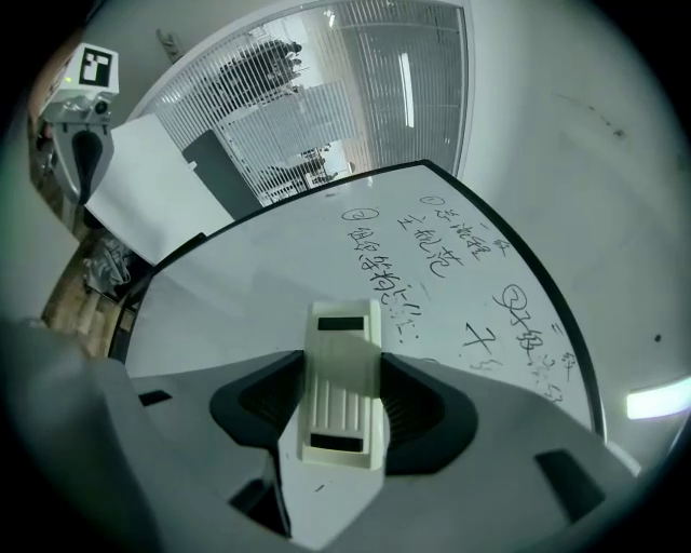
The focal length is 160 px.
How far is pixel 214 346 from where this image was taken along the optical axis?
163 mm

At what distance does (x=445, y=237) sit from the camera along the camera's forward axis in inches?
6.68

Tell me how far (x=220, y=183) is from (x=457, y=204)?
3.834 ft

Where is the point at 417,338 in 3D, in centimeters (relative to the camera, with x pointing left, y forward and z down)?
(-5.8, 12.3, 5.3)

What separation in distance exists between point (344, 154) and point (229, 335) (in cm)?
103.6

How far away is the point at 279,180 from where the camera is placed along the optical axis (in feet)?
2.918

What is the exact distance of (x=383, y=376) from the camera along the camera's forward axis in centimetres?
8.6

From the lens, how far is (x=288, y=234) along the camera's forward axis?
242mm

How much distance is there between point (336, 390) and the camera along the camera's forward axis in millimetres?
87

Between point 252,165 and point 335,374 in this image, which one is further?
point 252,165

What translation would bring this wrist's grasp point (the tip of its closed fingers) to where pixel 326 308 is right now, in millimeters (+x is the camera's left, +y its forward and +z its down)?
(6, 2, -30)

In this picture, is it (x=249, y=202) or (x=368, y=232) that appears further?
(x=249, y=202)

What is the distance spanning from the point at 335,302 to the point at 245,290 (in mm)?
158

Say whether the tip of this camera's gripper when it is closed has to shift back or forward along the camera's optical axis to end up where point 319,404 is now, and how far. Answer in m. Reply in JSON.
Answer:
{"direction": "back", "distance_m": 0.022}

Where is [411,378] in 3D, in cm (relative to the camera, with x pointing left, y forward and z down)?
(-2.8, 6.0, 4.5)

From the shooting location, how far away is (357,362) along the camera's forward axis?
0.309 ft

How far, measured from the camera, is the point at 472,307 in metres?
0.122

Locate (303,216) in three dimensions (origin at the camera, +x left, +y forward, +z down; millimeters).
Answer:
(71, 261, -97)

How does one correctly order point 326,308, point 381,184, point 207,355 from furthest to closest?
point 381,184 > point 207,355 > point 326,308

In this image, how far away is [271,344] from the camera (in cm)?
15.0

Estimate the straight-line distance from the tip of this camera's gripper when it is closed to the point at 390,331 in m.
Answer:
0.051

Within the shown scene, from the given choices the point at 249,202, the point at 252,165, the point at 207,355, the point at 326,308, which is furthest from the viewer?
the point at 249,202

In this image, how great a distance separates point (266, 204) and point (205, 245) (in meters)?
0.811

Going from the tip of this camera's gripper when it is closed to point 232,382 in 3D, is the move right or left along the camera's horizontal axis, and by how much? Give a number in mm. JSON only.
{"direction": "left", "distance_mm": 34}

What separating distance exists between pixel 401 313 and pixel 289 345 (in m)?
0.108

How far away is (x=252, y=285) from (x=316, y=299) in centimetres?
10.4

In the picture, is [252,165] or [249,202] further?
[249,202]
